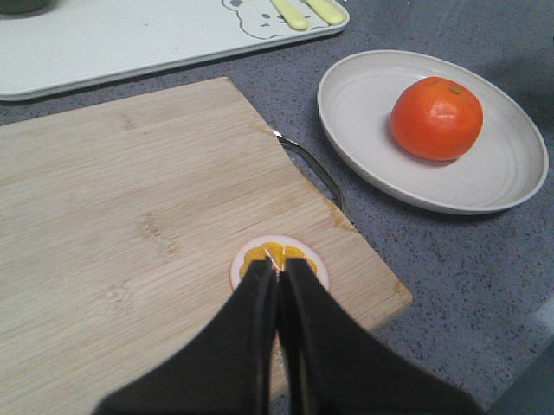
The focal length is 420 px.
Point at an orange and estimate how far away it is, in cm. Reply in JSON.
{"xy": [437, 114], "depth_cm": 33.1}
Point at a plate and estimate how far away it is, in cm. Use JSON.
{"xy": [503, 170], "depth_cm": 37.3}
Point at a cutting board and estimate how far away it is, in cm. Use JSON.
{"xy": [133, 198], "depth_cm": 27.4}
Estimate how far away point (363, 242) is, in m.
0.279
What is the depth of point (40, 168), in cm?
27.8
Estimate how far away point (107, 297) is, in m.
0.230
